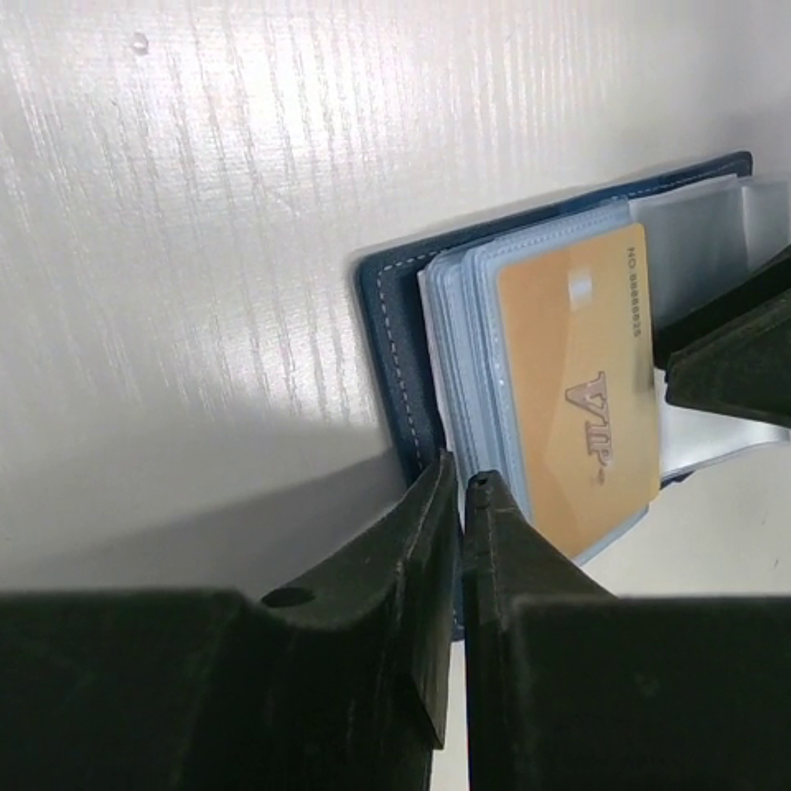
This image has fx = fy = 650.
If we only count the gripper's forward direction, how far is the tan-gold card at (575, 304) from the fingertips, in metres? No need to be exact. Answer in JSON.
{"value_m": 0.04}

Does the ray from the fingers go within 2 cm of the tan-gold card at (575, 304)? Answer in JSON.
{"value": false}

